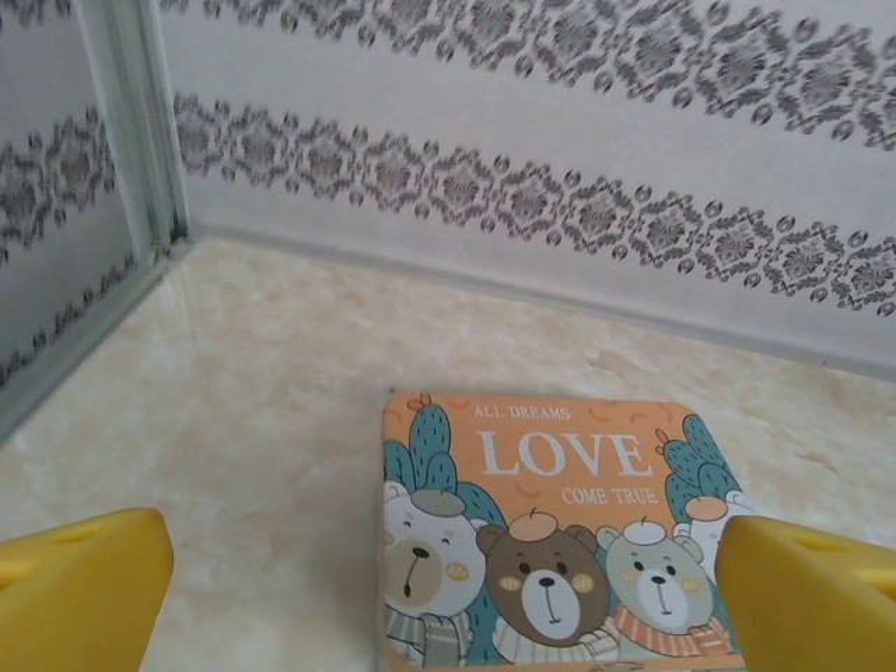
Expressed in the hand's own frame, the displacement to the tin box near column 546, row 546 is 2 in to the right, 4 in down and 4 in forward.
